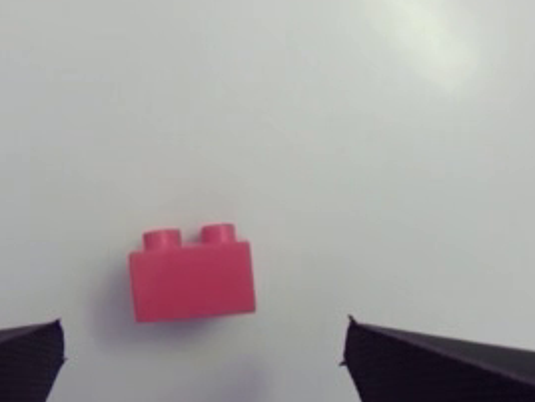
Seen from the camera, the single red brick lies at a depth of 11.3 cm.
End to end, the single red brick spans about 3.1 cm.
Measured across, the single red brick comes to 2.0 cm.
